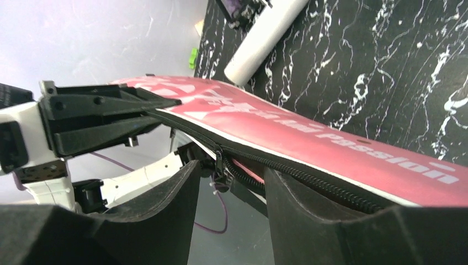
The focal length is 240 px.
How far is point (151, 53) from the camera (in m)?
0.754
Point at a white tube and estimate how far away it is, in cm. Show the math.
Pixel: (277, 17)
Endpoints: (252, 27), (274, 44)
Size in the image = sqrt((274 - 252)**2 + (44 - 27)**2) = 28 px
Physical size ~ 6.2 cm
Distance = focal length * physical size / size in the image = 240 * 6.2 / 28 = 53.1 cm
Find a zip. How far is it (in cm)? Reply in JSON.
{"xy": [330, 190], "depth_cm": 12.0}
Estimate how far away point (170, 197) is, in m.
0.087
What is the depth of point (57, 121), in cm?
22.7
